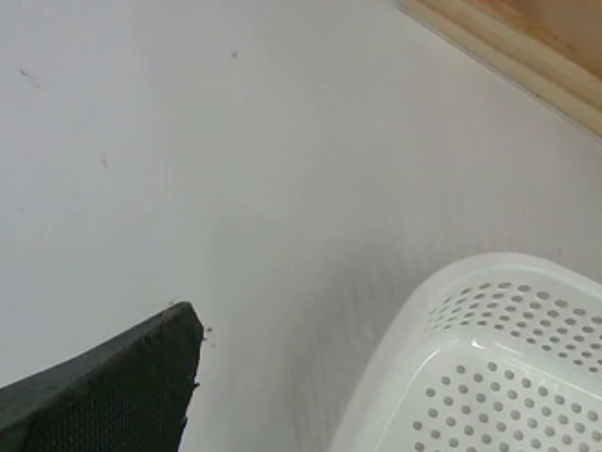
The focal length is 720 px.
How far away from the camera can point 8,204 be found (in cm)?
44.6

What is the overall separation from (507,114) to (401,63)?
0.087m

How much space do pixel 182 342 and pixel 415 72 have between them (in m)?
0.413

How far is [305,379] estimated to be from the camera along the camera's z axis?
1.392 ft

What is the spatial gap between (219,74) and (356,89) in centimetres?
9.4

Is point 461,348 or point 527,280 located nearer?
point 527,280

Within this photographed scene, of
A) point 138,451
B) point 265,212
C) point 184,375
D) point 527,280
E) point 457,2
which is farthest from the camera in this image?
point 457,2

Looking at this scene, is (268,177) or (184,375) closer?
(184,375)

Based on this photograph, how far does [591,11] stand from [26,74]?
0.421 m

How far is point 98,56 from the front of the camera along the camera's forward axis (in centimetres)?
49.1

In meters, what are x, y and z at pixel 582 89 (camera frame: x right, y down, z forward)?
(0.199, -0.097, 0.486)

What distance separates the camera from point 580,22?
1.811 ft

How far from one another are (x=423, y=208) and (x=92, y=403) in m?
0.389

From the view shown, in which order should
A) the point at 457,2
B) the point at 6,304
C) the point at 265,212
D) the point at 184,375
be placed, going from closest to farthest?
the point at 184,375
the point at 6,304
the point at 265,212
the point at 457,2

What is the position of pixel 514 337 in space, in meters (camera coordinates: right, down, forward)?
(0.131, 0.069, 0.430)

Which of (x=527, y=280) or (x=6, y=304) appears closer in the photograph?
(x=527, y=280)

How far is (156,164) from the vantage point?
1.531ft

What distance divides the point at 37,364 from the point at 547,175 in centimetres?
34.7

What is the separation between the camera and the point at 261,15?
521 mm

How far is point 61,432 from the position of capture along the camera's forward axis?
0.097 m

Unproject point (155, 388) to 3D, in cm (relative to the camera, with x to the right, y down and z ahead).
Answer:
(-2.4, 2.8, 12.8)

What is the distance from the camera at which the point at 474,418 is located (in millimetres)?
421

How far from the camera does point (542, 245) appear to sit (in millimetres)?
476
